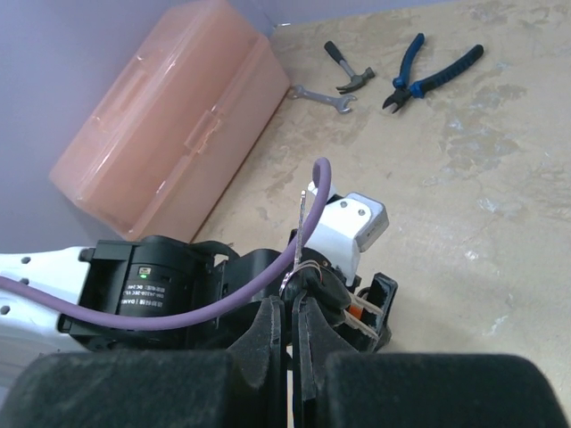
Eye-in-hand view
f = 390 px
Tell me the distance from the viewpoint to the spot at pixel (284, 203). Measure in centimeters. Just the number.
63

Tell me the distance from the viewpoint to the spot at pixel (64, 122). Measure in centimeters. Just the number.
71

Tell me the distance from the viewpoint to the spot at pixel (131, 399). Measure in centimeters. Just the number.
3

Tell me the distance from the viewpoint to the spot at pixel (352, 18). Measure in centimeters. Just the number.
76

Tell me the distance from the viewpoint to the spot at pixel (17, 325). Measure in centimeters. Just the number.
24

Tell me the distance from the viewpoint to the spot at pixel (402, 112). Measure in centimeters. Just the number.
57

